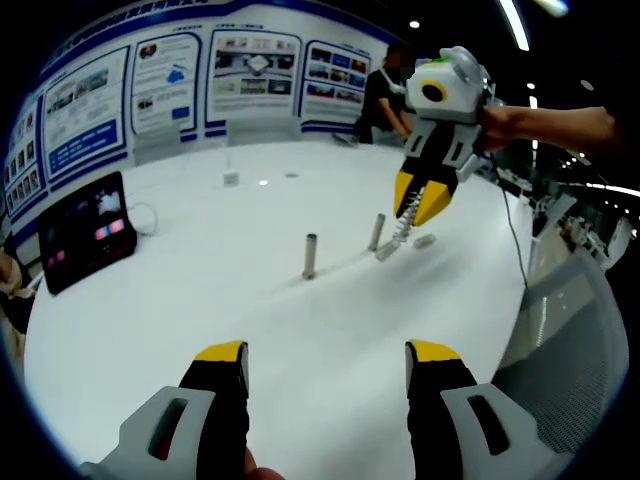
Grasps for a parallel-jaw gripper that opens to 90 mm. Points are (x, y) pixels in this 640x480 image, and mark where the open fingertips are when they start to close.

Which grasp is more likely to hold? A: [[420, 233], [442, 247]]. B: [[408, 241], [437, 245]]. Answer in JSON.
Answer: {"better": "A", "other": "slips"}

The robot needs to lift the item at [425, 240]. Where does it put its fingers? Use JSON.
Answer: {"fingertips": [[417, 234], [430, 253]]}

